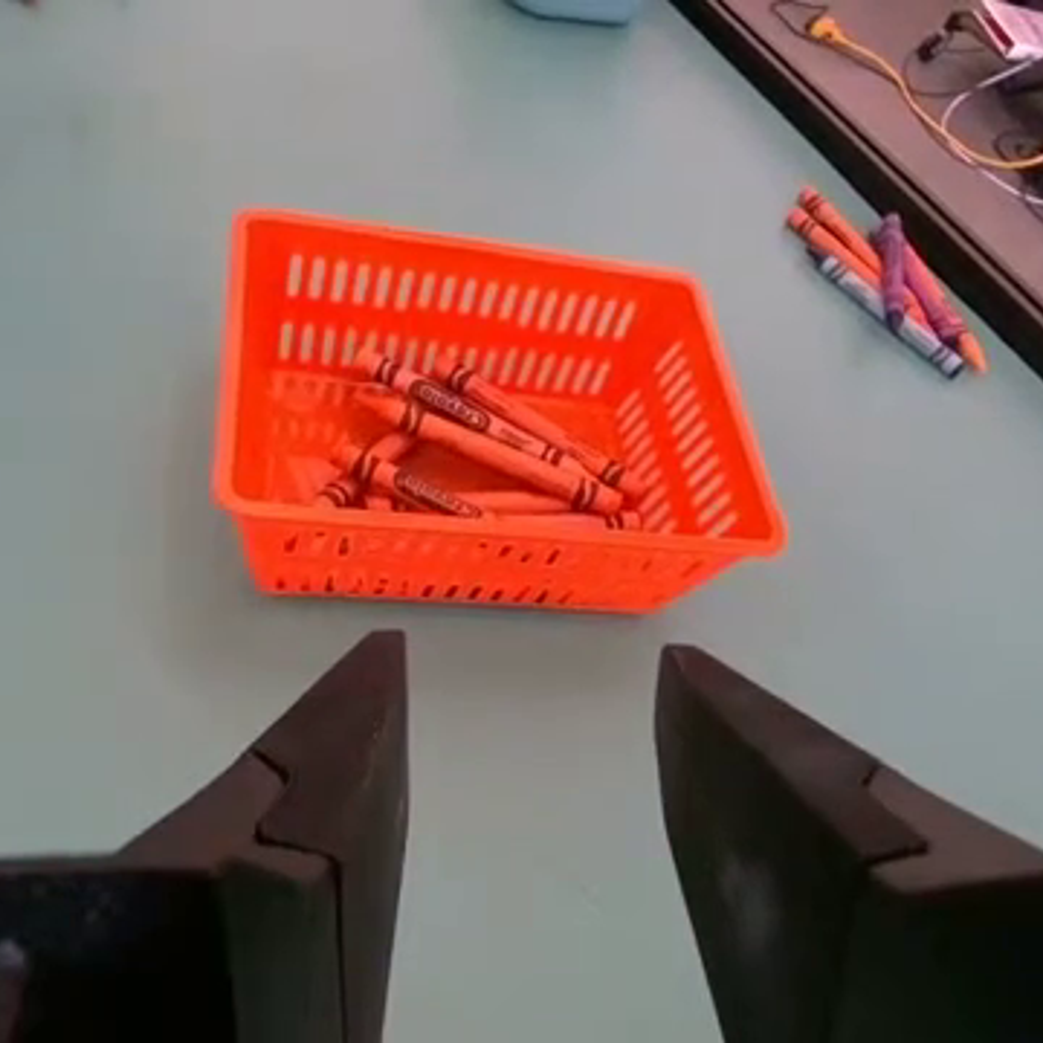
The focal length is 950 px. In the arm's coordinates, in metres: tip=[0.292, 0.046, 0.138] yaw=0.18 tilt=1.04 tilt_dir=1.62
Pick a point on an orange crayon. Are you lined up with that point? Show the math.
Orange crayon: at (566, 482)
Going straight down, the gripper lands at: (368, 971)
Gap right in the picture ≈ 0.051 m
Gap up in the picture ≈ 0.140 m
Picture right, in the arm's axes = (cos(yaw), sin(yaw)) = (cos(0.18), sin(0.18)) = (0.984, 0.179)
Picture up, in the arm's axes = (-sin(yaw), cos(yaw)) = (-0.179, 0.984)
Move = gap right · picture right + gap up · picture up = 0.051 · (0.984, 0.179) + 0.140 · (-0.179, 0.984) = (0.025, 0.147) m
New position = tip + move = (0.292, 0.046) + (0.025, 0.147) = (0.317, 0.193) m
Distance to move = √(0.025² + 0.147²) = 0.149 m
Lined up (within 0.02 m)? 0.149 ≥ 0.02, so no
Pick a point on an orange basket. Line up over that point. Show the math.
Orange basket: at (586, 331)
Going straight down, the gripper lands at: (368, 971)
Gap right in the picture ≈ 0.058 m
Gap up in the picture ≈ 0.196 m
Picture right, in the arm's axes = (cos(yaw), sin(yaw)) = (cos(0.18), sin(0.18)) = (0.984, 0.179)
Picture up, in the arm's axes = (-sin(yaw), cos(yaw)) = (-0.179, 0.984)
Move = gap right · picture right + gap up · picture up = 0.058 · (0.984, 0.179) + 0.196 · (-0.179, 0.984) = (0.022, 0.203) m
New position = tip + move = (0.292, 0.046) + (0.022, 0.203) = (0.314, 0.249) m
Distance to move = √(0.022² + 0.203²) = 0.204 m
Lined up before moving (within 0.02 m)? 0.204 ≥ 0.02, so no
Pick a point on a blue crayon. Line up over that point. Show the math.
Blue crayon: at (914, 334)
Going straight down, the gripper lands at: (368, 971)
Gap right in the picture ≈ 0.226 m
Gap up in the picture ≈ 0.269 m
Picture right, in the arm's axes = (cos(yaw), sin(yaw)) = (cos(0.18), sin(0.18)) = (0.984, 0.179)
Picture up, in the arm's axes = (-sin(yaw), cos(yaw)) = (-0.179, 0.984)
Move = gap right · picture right + gap up · picture up = 0.226 · (0.984, 0.179) + 0.269 · (-0.179, 0.984) = (0.174, 0.305) m
New position = tip + move = (0.292, 0.046) + (0.174, 0.305) = (0.466, 0.351) m
Distance to move = √(0.174² + 0.305²) = 0.351 m
Lined up before moving (within 0.02 m)? 0.351 ≥ 0.02, so no
